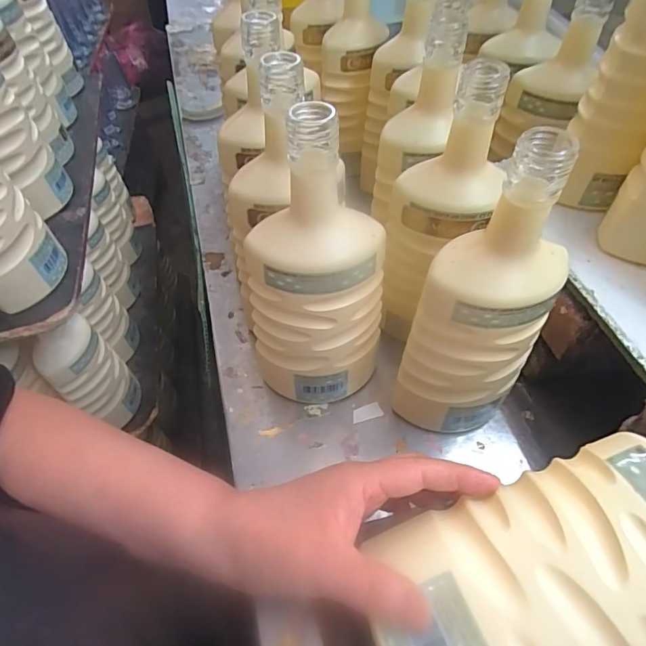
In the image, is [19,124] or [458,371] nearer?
[458,371]

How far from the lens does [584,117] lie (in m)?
0.373

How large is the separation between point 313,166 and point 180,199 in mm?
1423

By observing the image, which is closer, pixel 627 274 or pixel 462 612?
pixel 462 612

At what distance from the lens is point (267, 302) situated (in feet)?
1.122

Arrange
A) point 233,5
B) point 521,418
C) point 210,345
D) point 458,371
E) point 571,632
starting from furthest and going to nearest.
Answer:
point 233,5, point 210,345, point 521,418, point 458,371, point 571,632

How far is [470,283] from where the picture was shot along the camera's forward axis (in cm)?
28.5

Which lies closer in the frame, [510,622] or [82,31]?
[510,622]

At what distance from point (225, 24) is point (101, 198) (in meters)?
0.370

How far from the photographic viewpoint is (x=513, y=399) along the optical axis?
433mm

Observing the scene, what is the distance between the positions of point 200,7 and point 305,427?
98.4cm

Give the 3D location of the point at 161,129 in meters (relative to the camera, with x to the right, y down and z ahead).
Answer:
(-0.543, -0.650, 1.530)

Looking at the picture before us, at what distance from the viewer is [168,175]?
157.2cm

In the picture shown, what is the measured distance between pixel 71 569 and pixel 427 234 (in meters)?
0.323

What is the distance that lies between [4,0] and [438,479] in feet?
2.414

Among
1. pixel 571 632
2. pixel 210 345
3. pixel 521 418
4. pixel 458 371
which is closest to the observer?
pixel 571 632

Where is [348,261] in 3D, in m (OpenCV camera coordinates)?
(0.017, -0.042, 0.309)

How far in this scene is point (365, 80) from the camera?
21.90 inches

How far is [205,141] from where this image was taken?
0.713 m

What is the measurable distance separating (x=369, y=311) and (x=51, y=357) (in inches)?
16.32

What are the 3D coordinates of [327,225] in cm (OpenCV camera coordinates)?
(0.3, -6.4, 29.6)

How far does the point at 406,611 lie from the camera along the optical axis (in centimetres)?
21.8

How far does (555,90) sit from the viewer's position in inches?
18.09
